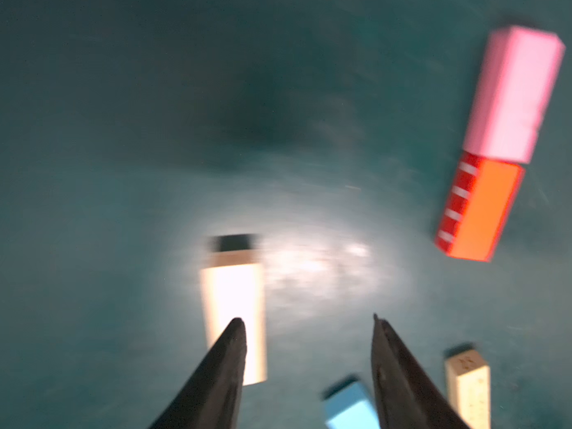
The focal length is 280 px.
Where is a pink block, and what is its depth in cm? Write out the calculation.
Location: (524, 52)
Endpoints: (478, 85), (547, 102)
Size in the image = √((547 − 478)² + (102 − 85)²) = 71 px
True size ≈ 3.6 cm
Depth = focal length × true size / size in the image = 280 × 3.6 / 71 = 14.2 cm
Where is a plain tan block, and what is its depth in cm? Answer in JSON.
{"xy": [467, 367], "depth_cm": 19.3}
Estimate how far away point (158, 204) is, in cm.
13.8
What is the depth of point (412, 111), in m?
0.15
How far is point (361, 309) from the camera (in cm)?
17.4
